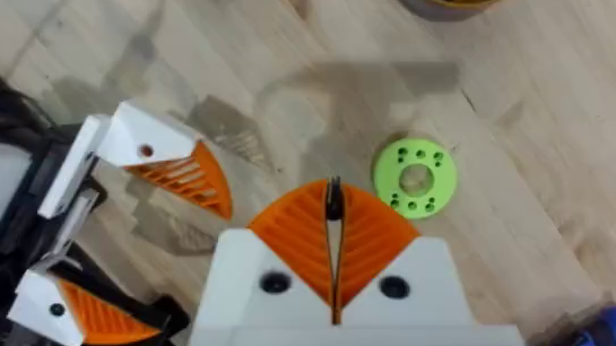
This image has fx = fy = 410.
The camera's distance to the point at (500, 296) is greater than its distance to the point at (26, 157) by 0.220 m.
Of the point at (573, 36) and the point at (553, 317), the one nearer the lens is the point at (573, 36).
Relative to the camera, the point at (513, 143) sits at a depth of 0.448 m.
Along the camera's viewing axis, the point at (508, 179) is 0.459 m out.
In this image, the depth of the point at (246, 106) is roughly 0.448 m.
